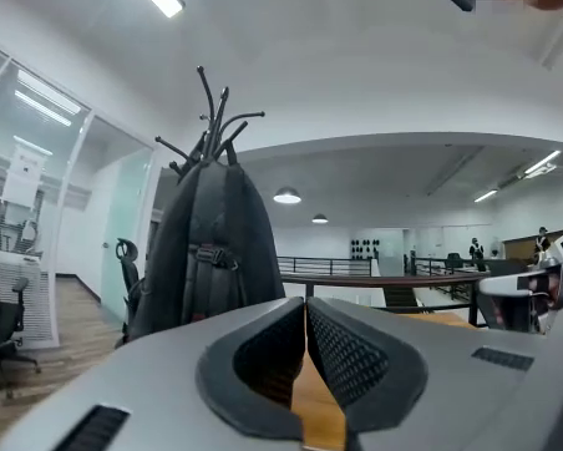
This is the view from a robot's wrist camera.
Locate the bag and estimate the distance from the camera (m).

x=209, y=248, 0.35 metres

Can you tell how far the spot at x=214, y=84 is from the camera? (in m) Tell me briefly.

2.20 metres, roughly.

